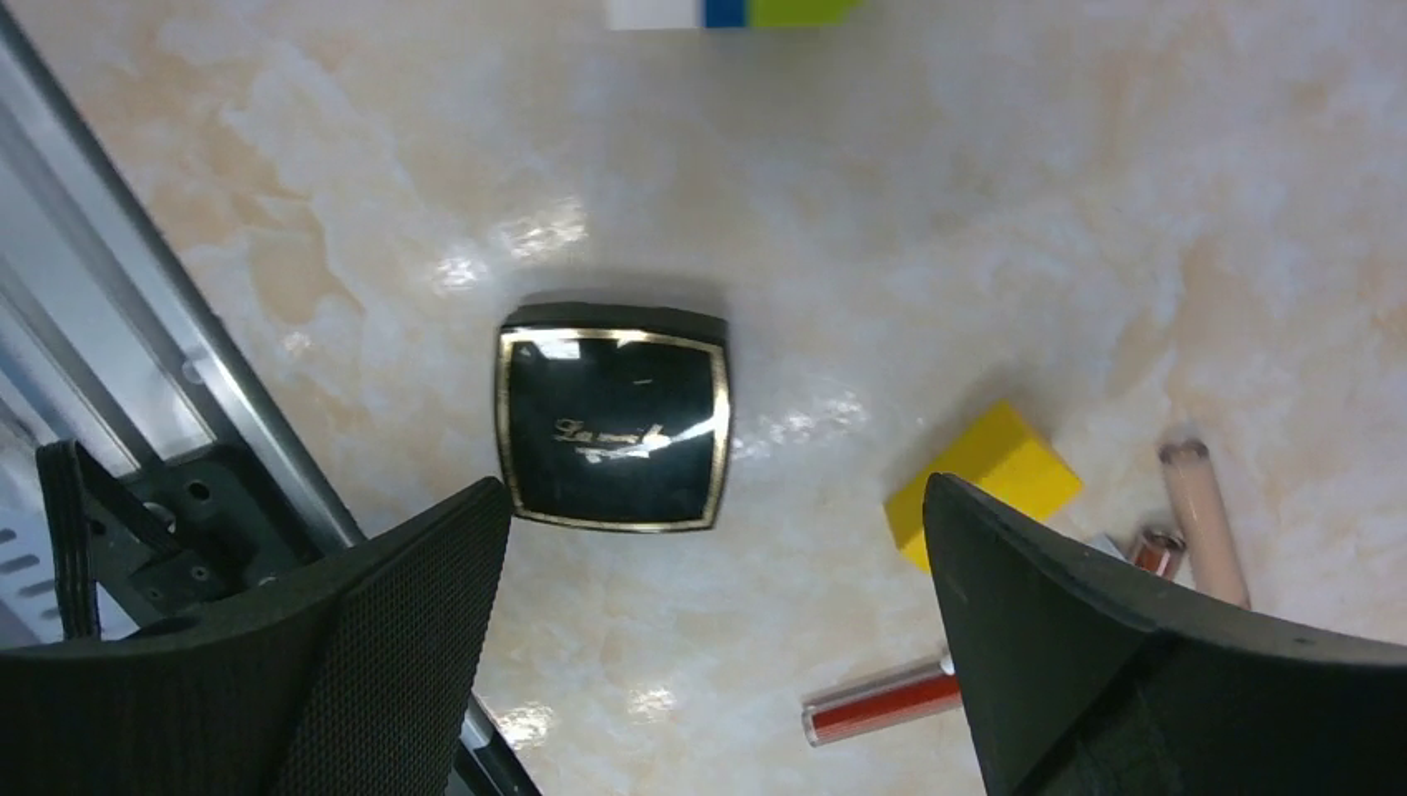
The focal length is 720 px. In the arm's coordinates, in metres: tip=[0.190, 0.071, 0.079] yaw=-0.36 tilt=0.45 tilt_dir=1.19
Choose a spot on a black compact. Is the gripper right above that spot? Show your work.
Black compact: at (613, 413)
Spot straight below the gripper: (712, 396)
Gap right in the picture ≈ -0.028 m
Gap up in the picture ≈ -0.006 m
Picture right, in the arm's axes = (cos(yaw), sin(yaw)) = (cos(-0.36), sin(-0.36)) = (0.936, -0.352)
Picture up, in the arm's axes = (-sin(yaw), cos(yaw)) = (0.352, 0.936)
Move = gap right * picture right + gap up * picture up = -0.028 * (0.936, -0.352) + (-0.006) * (0.352, 0.936) = (-0.028, 0.004) m
Target = tip + move = (0.190, 0.071) + (-0.028, 0.004) = (0.162, 0.075) m
Length of the move = sqrt((-0.028)^2 + 0.004^2) = 0.028 m
Lined up (within 0.02 m)? 0.028 >= 0.02, so no
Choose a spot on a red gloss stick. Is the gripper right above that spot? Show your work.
Red gloss stick: at (916, 692)
Spot straight below the gripper: (712, 396)
Gap right in the picture ≈ 0.073 m
Gap up in the picture ≈ -0.121 m
Picture right, in the arm's axes = (cos(yaw), sin(yaw)) = (cos(-0.36), sin(-0.36)) = (0.936, -0.352)
Picture up, in the arm's axes = (-sin(yaw), cos(yaw)) = (0.352, 0.936)
Move = gap right * picture right + gap up * picture up = 0.073 * (0.936, -0.352) + (-0.121) * (0.352, 0.936) = (0.026, -0.139) m
Target = tip + move = (0.190, 0.071) + (0.026, -0.139) = (0.216, -0.068) m
Length of the move = sqrt(0.026^2 + (-0.139)^2) = 0.141 m
Lined up (within 0.02 m)? 0.141 >= 0.02, so no
